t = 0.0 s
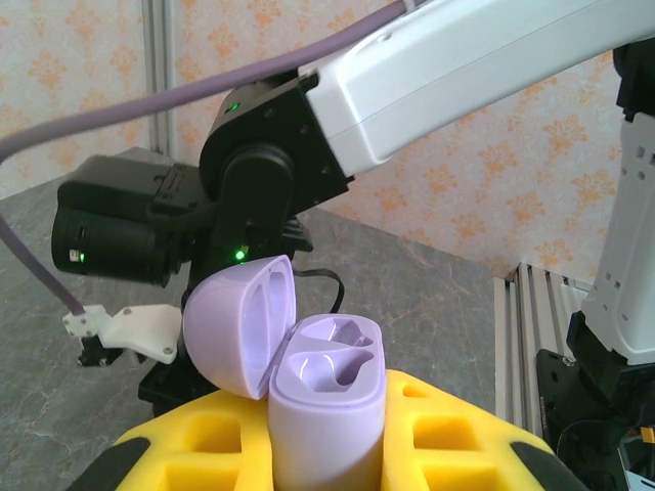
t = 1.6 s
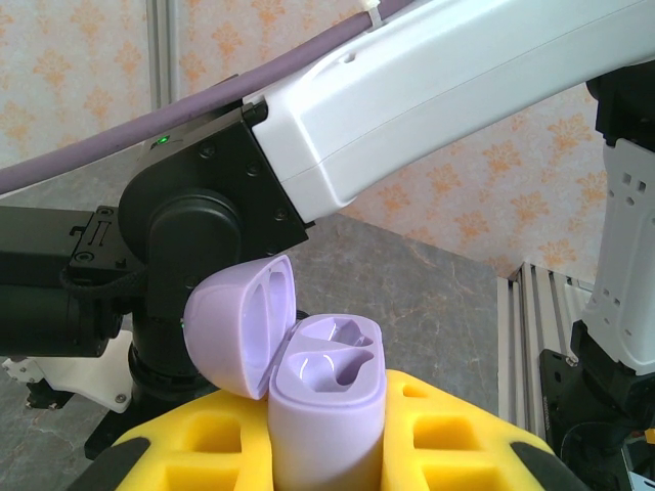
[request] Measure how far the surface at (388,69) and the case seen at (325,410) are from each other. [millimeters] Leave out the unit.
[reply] 124
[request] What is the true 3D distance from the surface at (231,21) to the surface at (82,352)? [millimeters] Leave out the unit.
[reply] 651
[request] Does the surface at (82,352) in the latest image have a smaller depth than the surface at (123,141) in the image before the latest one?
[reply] Yes
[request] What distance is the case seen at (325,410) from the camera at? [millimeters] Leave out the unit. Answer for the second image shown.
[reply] 60
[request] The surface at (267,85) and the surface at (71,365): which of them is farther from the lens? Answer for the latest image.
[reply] surface at (71,365)
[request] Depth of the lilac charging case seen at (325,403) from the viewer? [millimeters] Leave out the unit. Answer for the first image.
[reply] 61
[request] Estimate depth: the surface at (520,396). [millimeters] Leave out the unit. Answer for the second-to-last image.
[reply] 466
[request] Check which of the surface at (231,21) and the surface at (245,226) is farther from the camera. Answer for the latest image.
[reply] surface at (231,21)
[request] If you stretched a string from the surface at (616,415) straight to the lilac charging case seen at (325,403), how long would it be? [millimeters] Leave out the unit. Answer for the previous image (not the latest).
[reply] 419
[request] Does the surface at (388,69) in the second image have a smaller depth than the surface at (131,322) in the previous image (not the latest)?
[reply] Yes
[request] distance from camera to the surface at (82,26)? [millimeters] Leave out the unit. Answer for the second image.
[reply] 595
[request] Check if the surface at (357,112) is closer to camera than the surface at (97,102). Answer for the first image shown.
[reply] Yes
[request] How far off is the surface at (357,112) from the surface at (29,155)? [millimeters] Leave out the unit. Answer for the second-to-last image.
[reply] 611
